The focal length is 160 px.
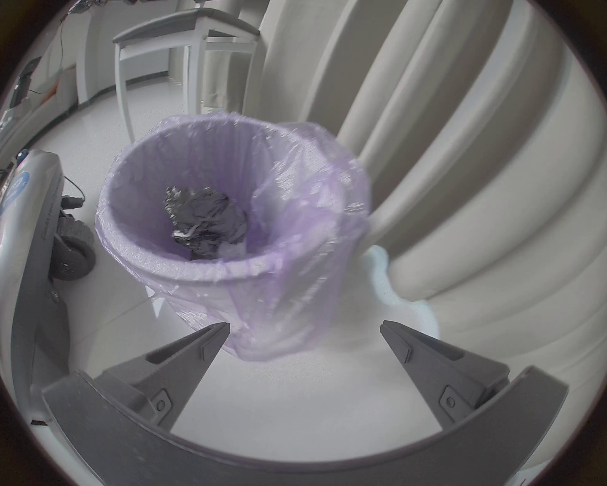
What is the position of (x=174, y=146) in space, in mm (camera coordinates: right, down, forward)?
(-157, -118, 149)

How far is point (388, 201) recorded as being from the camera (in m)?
0.258

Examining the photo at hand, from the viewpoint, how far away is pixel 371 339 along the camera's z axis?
1.055ft

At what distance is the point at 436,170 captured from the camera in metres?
0.170

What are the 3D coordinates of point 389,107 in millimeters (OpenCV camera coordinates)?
(118, -187, 168)

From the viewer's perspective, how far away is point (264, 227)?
0.845 feet

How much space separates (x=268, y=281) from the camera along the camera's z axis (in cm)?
9.6

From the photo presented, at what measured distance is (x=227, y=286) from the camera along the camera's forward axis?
0.088 metres

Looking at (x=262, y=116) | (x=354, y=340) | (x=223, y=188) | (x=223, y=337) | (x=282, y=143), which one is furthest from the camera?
(x=262, y=116)

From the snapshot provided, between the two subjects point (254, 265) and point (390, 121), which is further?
point (390, 121)

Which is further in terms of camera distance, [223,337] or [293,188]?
[293,188]

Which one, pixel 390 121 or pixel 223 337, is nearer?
pixel 223 337

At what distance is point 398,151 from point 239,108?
75.6cm

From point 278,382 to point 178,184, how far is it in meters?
0.344

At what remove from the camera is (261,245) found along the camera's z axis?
263 mm

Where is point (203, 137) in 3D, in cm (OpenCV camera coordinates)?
(-13.1, -14.0, 17.1)

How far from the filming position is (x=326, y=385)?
24.4 centimetres

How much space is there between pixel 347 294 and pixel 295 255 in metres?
0.313

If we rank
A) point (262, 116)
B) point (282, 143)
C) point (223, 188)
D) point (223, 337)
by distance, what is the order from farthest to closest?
point (262, 116), point (223, 188), point (282, 143), point (223, 337)

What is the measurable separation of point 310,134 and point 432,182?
7.22 inches

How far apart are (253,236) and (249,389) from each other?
259 millimetres

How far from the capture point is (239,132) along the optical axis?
7.59 inches

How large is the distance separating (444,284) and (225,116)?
48.5cm
